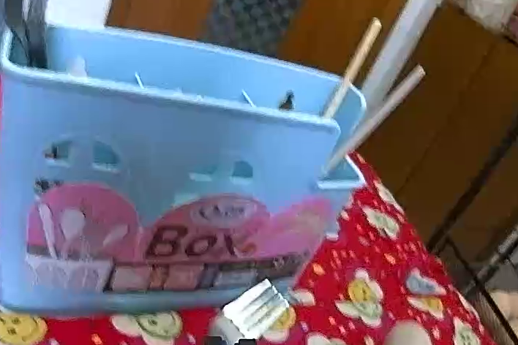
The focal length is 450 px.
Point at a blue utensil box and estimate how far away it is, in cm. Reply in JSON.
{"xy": [171, 164], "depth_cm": 17.9}
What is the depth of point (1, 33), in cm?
111.2
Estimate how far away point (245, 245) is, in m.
0.235
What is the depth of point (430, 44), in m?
1.144
